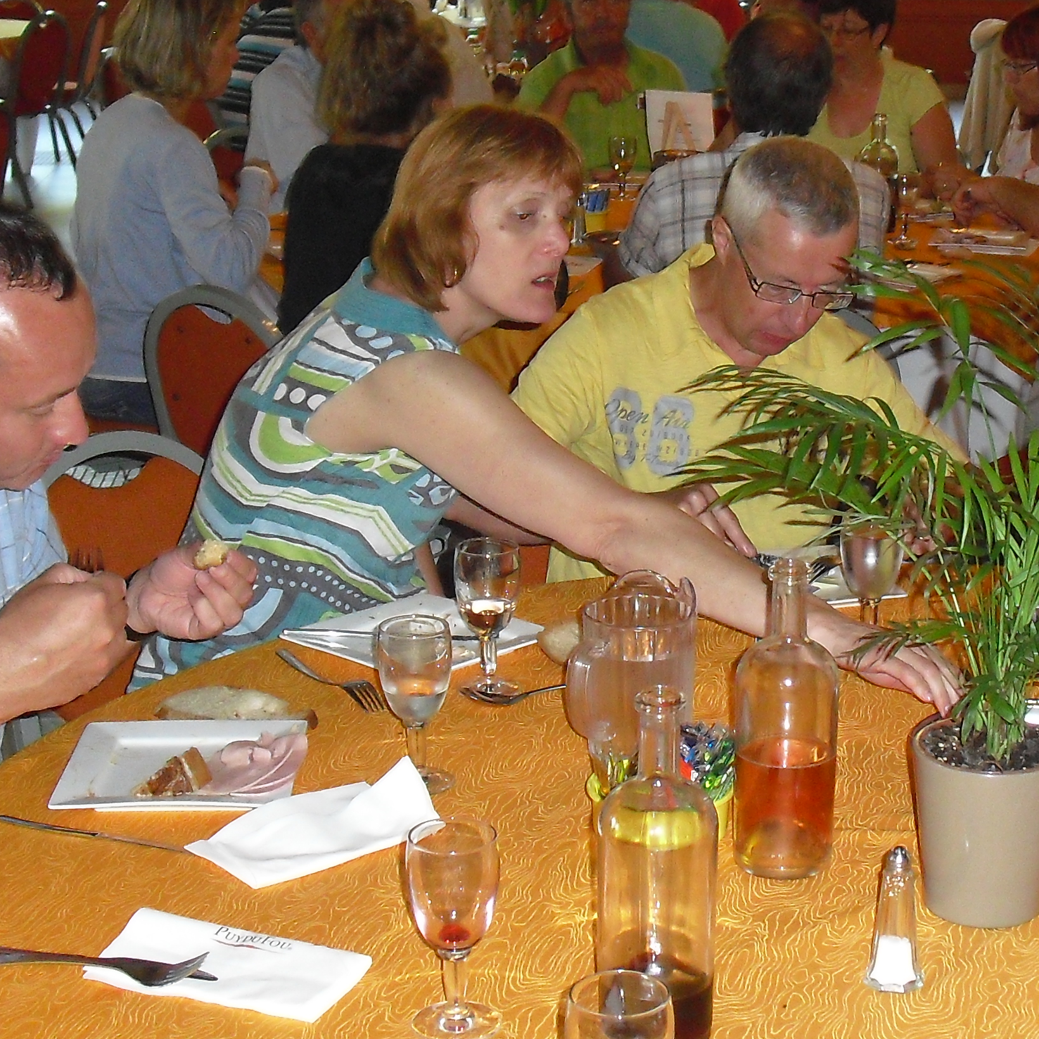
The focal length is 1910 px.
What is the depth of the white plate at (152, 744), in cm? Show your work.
Edges: (64, 768), (300, 765)
Physical size: about 24.2 cm
Apparent size = sqrt((300 - 64)^2 + (768 - 765)^2) = 236 px
Depth = focal length * physical size / apparent size = 1910 * 24.2 / 236 = 195.9 cm
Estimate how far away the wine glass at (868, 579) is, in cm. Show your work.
Edges: (872, 521), (876, 625)
Physical size: about 13.1 cm
Apparent size = sqrt((876 - 872)^2 + (625 - 521)^2) = 104 px
Depth = focal length * physical size / apparent size = 1910 * 13.1 / 104 = 240.6 cm
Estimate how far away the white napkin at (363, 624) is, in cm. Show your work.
Edges: (280, 633), (537, 638)
Physical size: about 31.5 cm
Apparent size = sqrt((537 - 280)^2 + (638 - 633)^2) = 257 px
Depth = focal length * physical size / apparent size = 1910 * 31.5 / 257 = 234.1 cm
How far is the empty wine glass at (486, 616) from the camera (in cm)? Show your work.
Edges: (487, 536), (487, 702)
Physical size: about 19.1 cm
Apparent size = 702 - 536 = 166 px
Depth = focal length * physical size / apparent size = 1910 * 19.1 / 166 = 219.8 cm
